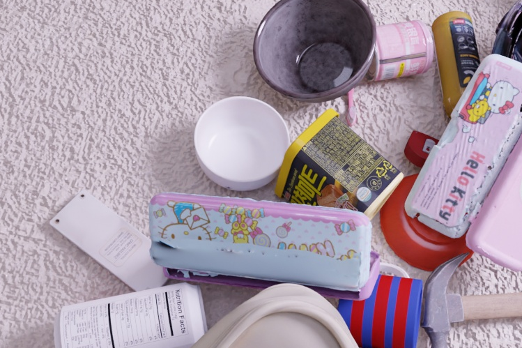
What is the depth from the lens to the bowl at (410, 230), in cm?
72.8
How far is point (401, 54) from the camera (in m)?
0.76
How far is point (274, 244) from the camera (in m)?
0.57
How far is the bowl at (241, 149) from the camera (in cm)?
71.4
